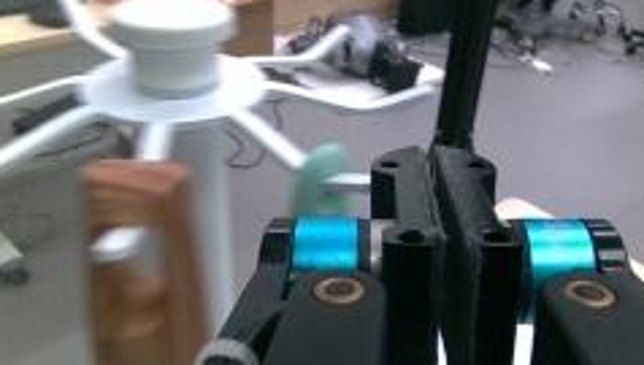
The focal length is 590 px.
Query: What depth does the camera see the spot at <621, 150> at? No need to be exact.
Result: Approximately 231 cm.
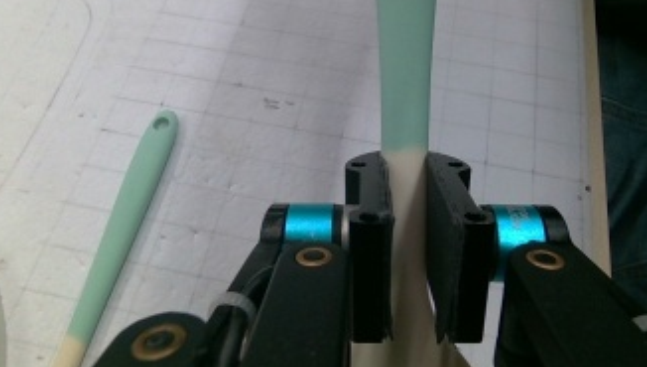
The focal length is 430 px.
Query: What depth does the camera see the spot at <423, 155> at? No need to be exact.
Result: Approximately 10 cm.
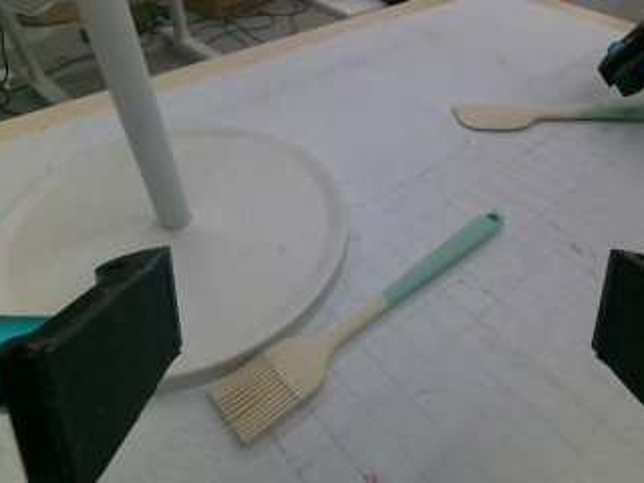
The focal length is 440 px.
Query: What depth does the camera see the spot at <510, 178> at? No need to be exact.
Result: Approximately 31 cm.
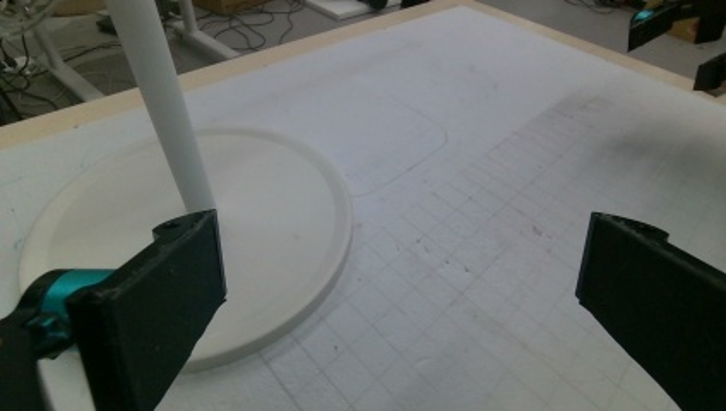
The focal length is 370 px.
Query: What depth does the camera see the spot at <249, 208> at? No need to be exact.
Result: Approximately 26 cm.
